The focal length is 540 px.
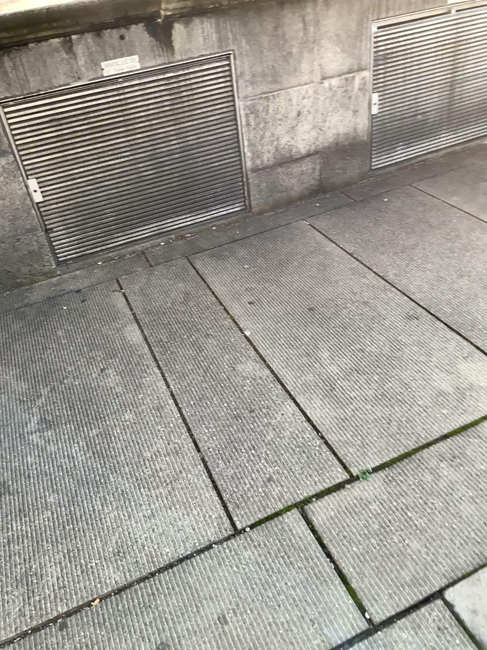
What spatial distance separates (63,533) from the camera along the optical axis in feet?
5.43

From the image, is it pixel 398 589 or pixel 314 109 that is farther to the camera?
pixel 314 109

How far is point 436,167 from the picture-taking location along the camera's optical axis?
3508 mm

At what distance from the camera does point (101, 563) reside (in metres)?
1.56

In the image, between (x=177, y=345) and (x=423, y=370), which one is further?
(x=177, y=345)

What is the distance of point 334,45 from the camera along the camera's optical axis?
291cm

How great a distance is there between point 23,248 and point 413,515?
2.30 m

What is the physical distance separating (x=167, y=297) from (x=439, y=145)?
2169mm

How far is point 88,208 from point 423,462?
83.1 inches

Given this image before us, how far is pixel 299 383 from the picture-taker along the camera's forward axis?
2055mm

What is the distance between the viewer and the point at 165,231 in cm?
309

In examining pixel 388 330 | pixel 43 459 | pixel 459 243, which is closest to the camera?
pixel 43 459

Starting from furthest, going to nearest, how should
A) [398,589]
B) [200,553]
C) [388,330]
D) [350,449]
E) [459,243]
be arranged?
[459,243] > [388,330] > [350,449] > [200,553] > [398,589]

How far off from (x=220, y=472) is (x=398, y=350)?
0.87 meters

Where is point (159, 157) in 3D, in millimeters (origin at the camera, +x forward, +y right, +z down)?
(2887, -444, -863)

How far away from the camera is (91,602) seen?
1471 mm

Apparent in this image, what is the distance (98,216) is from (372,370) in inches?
67.8

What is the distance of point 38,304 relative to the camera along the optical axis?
109 inches

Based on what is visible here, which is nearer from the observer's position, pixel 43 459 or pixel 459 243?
pixel 43 459

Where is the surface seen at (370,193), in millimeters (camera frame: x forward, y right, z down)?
(3334, 795, -776)

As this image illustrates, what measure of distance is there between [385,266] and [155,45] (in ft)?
5.05

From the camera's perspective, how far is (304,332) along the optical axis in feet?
7.54

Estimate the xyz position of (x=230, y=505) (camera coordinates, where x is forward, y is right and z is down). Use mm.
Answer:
(1663, -36, 580)
